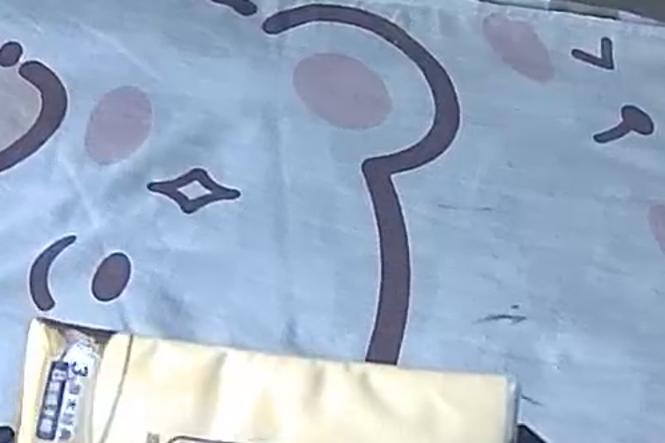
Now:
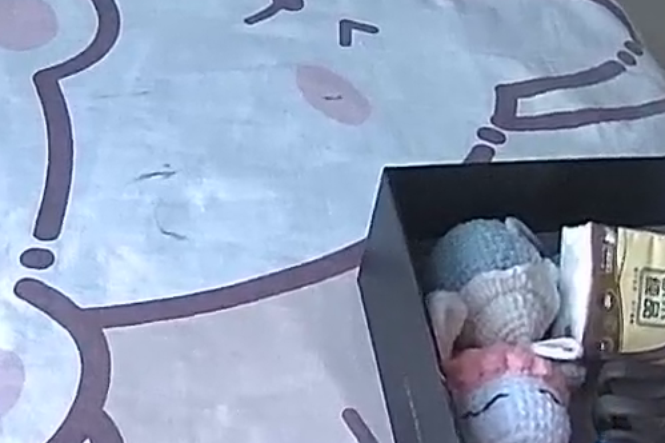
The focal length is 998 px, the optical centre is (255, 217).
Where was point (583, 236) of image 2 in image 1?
out of view
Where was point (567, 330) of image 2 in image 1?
out of view
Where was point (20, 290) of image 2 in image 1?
out of view
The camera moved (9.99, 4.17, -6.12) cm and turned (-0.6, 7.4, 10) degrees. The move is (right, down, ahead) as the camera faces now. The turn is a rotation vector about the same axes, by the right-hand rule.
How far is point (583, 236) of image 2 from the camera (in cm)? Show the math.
Same point in image 1: out of view, so can't triangulate
Depth by eye: about 37.7 cm
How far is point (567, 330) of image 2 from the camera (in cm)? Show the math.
Same point in image 1: out of view, so can't triangulate
Depth by eye: about 37.5 cm
